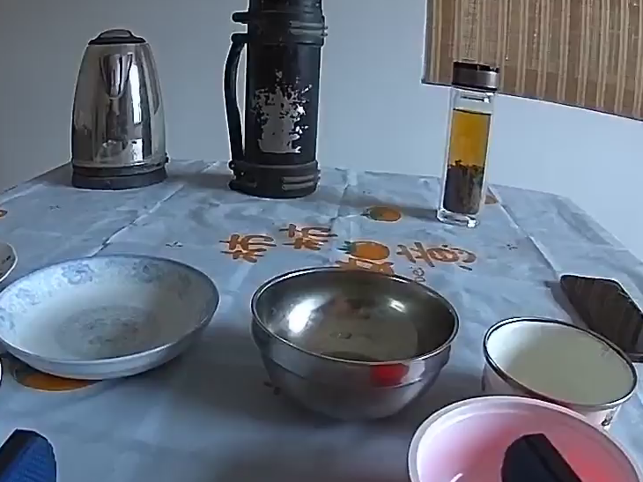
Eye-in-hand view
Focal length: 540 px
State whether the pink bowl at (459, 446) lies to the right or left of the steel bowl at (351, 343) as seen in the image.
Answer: right
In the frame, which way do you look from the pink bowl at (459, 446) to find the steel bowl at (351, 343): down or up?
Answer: up
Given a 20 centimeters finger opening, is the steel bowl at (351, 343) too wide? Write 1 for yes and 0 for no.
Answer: 0
